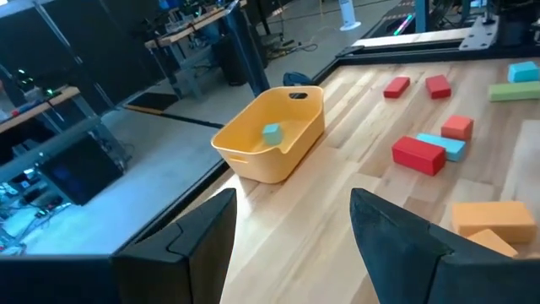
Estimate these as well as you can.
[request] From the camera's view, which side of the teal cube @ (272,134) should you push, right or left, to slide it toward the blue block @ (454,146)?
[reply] left
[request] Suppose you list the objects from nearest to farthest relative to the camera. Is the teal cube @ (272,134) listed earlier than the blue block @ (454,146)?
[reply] no
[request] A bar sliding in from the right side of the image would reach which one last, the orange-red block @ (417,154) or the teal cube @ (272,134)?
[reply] the teal cube
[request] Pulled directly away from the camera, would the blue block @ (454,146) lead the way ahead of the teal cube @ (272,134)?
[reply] no
